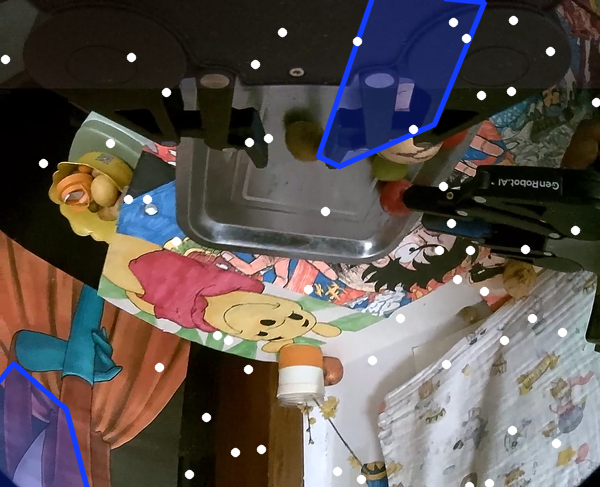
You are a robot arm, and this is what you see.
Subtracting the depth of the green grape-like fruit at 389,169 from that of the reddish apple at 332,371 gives 0.292 m.
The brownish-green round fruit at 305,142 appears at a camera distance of 0.162 m.
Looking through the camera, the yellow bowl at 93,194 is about 0.422 m away.
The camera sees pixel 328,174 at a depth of 0.212 m.
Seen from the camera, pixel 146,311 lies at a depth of 0.375 m.
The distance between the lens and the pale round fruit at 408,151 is 0.147 m.
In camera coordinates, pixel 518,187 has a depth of 0.102 m.
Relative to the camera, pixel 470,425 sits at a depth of 0.276 m.
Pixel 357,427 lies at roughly 0.432 m from the camera.
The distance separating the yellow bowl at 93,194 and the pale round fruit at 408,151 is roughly 0.520 m.
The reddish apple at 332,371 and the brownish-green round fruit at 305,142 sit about 0.460 m from each other.
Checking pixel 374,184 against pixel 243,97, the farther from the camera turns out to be pixel 374,184.
